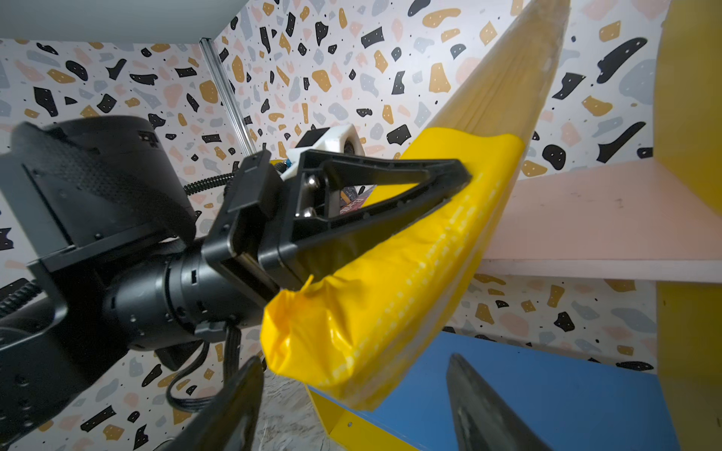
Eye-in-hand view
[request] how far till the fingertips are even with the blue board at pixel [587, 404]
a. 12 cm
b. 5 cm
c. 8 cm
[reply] a. 12 cm
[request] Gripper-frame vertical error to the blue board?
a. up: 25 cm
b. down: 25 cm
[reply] b. down: 25 cm
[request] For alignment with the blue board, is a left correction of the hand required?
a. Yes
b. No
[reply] b. No
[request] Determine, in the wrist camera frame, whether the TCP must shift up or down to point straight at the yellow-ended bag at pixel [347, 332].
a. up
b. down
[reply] a. up
